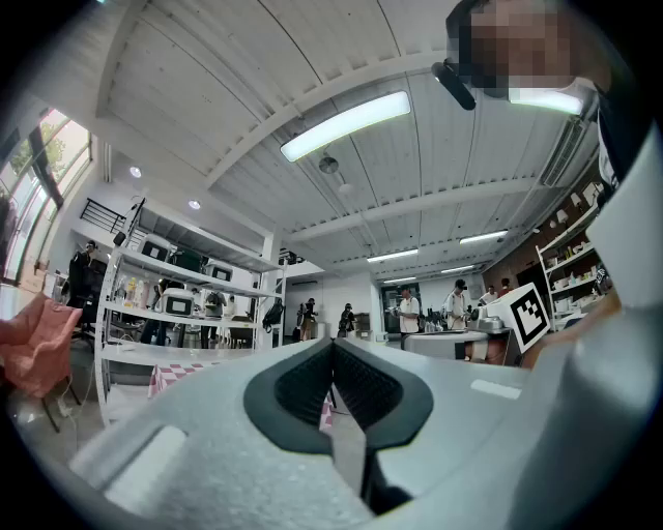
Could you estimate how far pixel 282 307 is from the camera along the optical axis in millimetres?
2115

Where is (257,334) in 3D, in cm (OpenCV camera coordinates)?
(-120.3, 117.3, 227.8)

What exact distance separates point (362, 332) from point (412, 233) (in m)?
3.541

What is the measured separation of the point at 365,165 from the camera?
1.885m

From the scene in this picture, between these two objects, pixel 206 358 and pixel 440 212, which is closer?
pixel 206 358

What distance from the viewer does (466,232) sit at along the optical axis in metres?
3.330

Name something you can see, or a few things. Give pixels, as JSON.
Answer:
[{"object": "tablecloth", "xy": [171, 376]}]

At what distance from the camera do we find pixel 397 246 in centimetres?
415.7

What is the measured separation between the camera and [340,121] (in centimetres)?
105.8

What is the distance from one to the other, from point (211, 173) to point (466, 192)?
12.559ft

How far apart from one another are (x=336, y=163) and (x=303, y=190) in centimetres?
100.6

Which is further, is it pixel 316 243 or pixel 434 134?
pixel 316 243

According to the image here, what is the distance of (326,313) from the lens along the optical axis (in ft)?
19.093

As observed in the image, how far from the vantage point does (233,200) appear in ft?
7.355

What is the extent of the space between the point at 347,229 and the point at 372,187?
3.967 ft

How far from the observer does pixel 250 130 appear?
1327 millimetres

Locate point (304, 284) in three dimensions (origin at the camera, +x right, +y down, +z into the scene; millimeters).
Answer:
(-1158, 897, 6506)

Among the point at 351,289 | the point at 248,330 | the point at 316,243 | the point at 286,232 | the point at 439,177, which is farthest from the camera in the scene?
the point at 351,289
